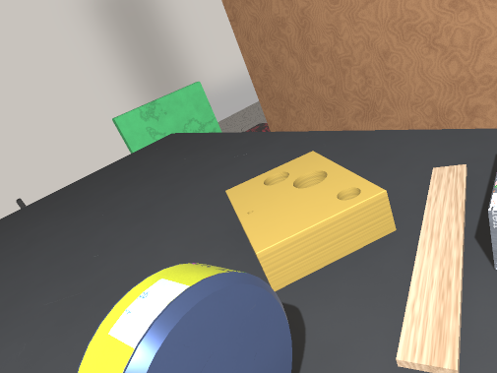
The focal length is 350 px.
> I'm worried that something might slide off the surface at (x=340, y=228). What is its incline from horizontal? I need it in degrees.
90
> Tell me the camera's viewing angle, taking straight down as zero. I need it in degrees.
69
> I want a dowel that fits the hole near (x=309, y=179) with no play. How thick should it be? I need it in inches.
1
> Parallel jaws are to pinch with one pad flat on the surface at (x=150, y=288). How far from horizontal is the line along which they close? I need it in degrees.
84
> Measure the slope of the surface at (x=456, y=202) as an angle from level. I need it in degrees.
0
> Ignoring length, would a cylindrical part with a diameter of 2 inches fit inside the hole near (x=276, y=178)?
nope
